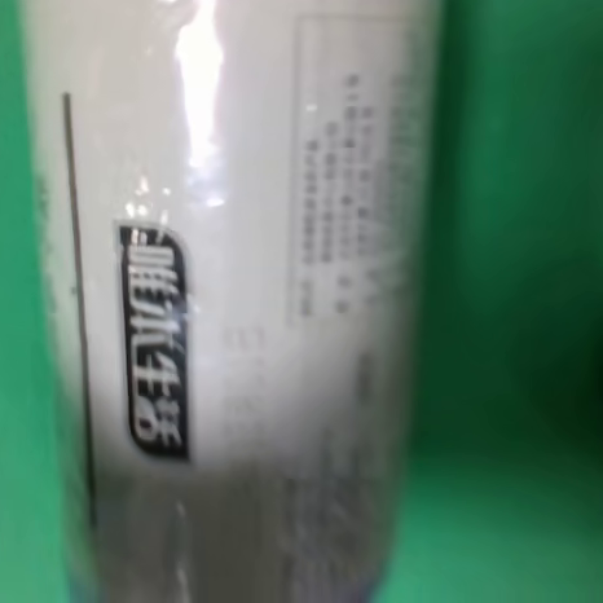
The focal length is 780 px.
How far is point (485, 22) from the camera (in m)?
0.163
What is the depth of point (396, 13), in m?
0.107
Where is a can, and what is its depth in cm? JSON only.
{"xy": [238, 307], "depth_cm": 11.1}
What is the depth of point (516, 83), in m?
0.168
